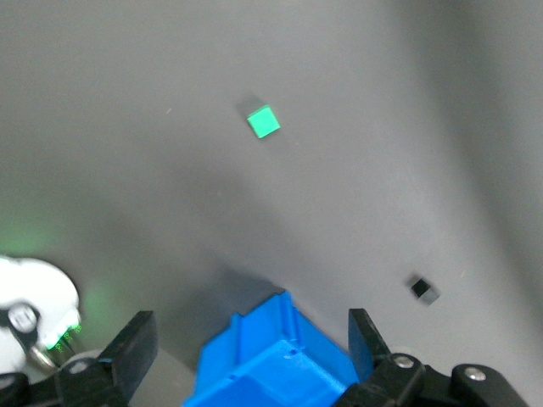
How far do you have to raise or lower the gripper, in its own frame, to point straight at the green cube located at (263,120)?
Up by 164 millimeters.
depth from camera for the green cube located at (263,120)
501 millimeters.
